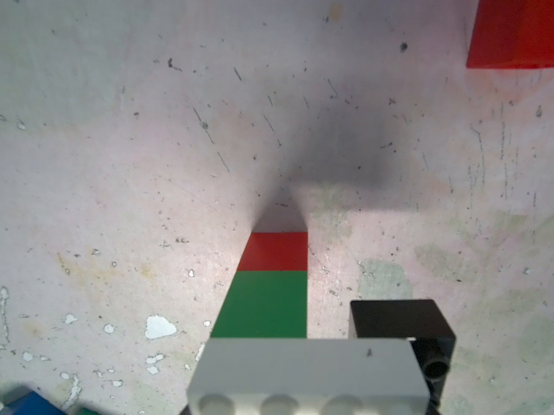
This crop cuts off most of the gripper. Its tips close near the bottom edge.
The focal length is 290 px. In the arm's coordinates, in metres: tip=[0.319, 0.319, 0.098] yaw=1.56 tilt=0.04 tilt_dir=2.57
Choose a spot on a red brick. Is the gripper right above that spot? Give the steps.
Red brick: pixel (276, 249)
Where the gripper would land: (299, 266)
Gap right in the image ≈ -0.012 m
Gap up in the image ≈ 0.020 m
Image right, in the arm's axes = (cos(yaw), sin(yaw)) = (cos(1.56), sin(1.56)) = (0.011, 1.000)
Image up, in the arm's axes = (-sin(yaw), cos(yaw)) = (-1.000, 0.011)
Move = gap right · image right + gap up · image up = -0.012 · (0.011, 1.000) + 0.020 · (-1.000, 0.011) = (-0.020, -0.012) m
Target = tip + move = (0.319, 0.319) + (-0.020, -0.012) = (0.299, 0.307) m
Length of the move = √((-0.020)² + (-0.012)²) = 0.023 m
Lined up (within 0.02 m)? 0.023 ≥ 0.02, so no
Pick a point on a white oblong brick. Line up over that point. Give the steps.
White oblong brick: pixel (308, 401)
Where the gripper would land: (299, 266)
Gap right in the image ≈ 0.001 m
Gap up in the image ≈ 0.027 m (measured parallel to the ground, though from here the point appears below the landing spot)
Image right, in the arm's axes = (cos(yaw), sin(yaw)) = (cos(1.56), sin(1.56)) = (0.011, 1.000)
Image up, in the arm's axes = (-sin(yaw), cos(yaw)) = (-1.000, 0.011)
Move = gap right · image right + gap up · image up = 0.001 · (0.011, 1.000) + 0.027 · (-1.000, 0.011) = (-0.027, 0.001) m
Target = tip + move = (0.319, 0.319) + (-0.027, 0.001) = (0.292, 0.320) m
Length of the move = √((-0.027)² + 0.001²) = 0.027 m
Lined up to begin with (within 0.02 m)? 0.027 ≥ 0.02, so no
